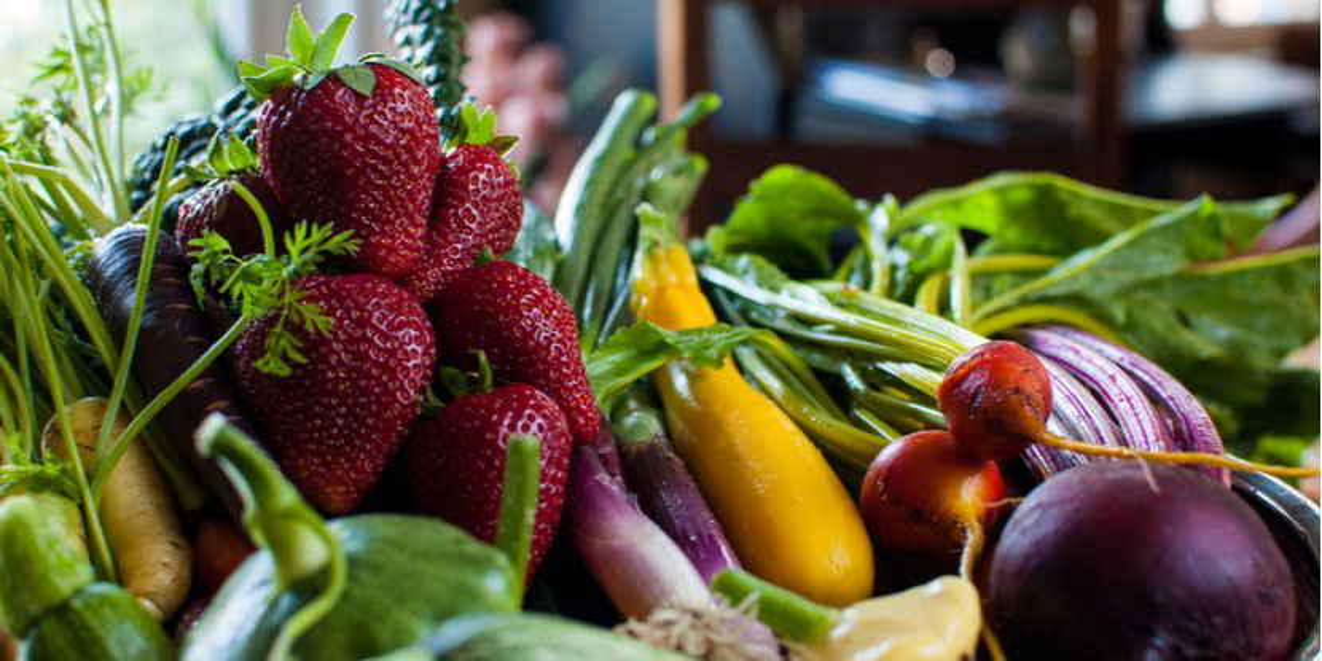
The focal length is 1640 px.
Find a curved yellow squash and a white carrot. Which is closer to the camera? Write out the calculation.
Curved yellow squash: pixel (754, 456), depth ~ 40.6 cm
White carrot: pixel (132, 513), depth ~ 36.8 cm
Compare the depths: 36.8 < 40.6
Closer to the camera: white carrot
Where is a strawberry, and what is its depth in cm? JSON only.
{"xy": [348, 145], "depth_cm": 35.9}
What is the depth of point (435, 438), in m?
0.357
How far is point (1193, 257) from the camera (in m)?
0.556
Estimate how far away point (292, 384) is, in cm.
35.7
